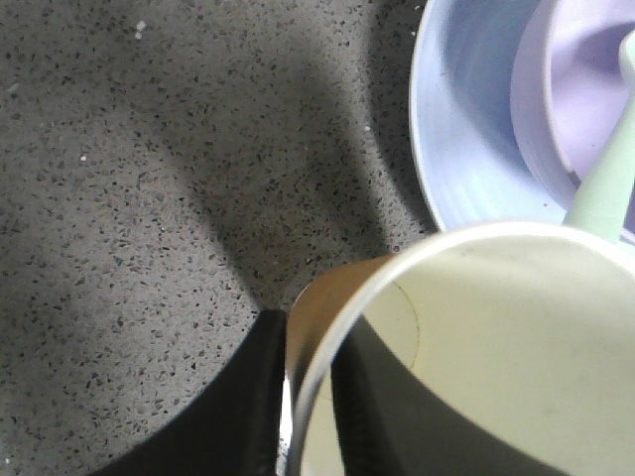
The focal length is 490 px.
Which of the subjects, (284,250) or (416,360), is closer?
(416,360)

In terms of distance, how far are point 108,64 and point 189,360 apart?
12.8cm

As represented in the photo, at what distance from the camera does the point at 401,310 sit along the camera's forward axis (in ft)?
0.61

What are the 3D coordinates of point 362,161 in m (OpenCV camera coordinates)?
(0.026, -0.025, 0.221)

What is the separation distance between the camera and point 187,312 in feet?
0.68

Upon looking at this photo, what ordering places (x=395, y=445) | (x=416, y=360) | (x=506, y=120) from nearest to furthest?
1. (x=395, y=445)
2. (x=416, y=360)
3. (x=506, y=120)

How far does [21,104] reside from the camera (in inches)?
7.75

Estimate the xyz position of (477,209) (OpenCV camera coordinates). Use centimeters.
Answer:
(7.7, -0.3, 21.8)

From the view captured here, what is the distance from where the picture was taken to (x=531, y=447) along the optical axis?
0.12 metres

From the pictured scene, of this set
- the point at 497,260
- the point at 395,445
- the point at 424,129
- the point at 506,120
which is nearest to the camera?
the point at 395,445

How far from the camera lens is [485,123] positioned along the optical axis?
22.2cm

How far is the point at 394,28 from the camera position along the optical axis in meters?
0.22

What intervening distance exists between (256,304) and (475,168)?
0.377ft

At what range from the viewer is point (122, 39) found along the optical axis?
0.20 m

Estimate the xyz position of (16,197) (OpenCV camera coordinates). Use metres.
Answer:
(-0.115, -0.008, 0.197)

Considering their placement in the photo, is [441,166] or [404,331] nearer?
[404,331]

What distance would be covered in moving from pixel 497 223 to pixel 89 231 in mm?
167

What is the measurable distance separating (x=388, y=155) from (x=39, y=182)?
5.80 inches

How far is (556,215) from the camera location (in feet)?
0.76

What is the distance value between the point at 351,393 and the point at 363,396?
0.035 feet

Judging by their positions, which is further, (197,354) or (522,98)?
(197,354)

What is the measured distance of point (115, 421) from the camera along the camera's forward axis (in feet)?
0.67

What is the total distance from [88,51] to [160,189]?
63 mm
